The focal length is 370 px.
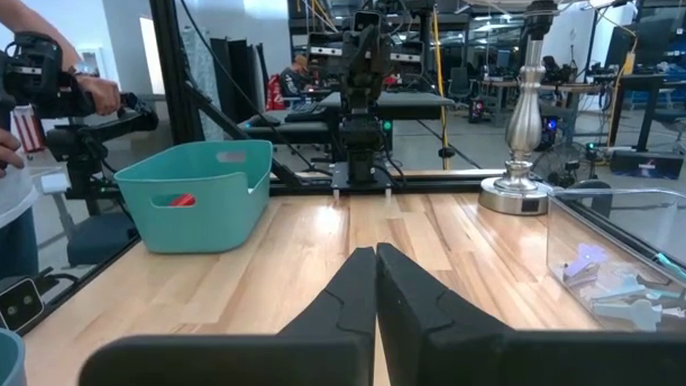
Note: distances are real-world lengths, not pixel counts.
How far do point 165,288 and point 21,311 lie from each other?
0.135 meters

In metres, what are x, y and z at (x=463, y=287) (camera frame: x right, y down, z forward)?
(0.143, 0.113, 0.431)

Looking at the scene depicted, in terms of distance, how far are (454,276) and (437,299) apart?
0.414 meters

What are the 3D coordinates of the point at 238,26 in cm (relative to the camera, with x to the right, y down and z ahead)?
(-129.2, -206.6, 449.5)

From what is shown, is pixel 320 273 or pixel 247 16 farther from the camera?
pixel 247 16

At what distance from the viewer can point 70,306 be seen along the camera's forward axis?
16.22 inches

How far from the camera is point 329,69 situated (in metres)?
0.566

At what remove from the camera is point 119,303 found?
1.366 feet

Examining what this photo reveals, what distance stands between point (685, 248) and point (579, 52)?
4836 millimetres

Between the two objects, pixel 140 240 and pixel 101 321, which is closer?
pixel 101 321

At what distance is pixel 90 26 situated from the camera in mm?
3570

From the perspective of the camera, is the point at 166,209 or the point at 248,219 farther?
the point at 248,219

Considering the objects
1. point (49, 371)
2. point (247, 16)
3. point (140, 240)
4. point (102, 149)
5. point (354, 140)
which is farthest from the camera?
point (247, 16)

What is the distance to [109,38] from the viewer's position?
366.7 cm

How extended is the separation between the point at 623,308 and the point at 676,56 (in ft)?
17.617

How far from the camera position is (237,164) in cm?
73.2

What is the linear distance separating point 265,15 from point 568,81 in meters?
3.709

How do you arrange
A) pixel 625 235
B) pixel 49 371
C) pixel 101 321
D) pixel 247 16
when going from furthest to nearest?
pixel 247 16, pixel 625 235, pixel 101 321, pixel 49 371

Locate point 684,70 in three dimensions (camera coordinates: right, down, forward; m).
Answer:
(3.859, -1.388, 4.093)

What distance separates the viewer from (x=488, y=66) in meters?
5.083

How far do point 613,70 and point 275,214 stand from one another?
483.9 centimetres

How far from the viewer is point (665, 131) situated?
4378 mm

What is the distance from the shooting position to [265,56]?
4.660m
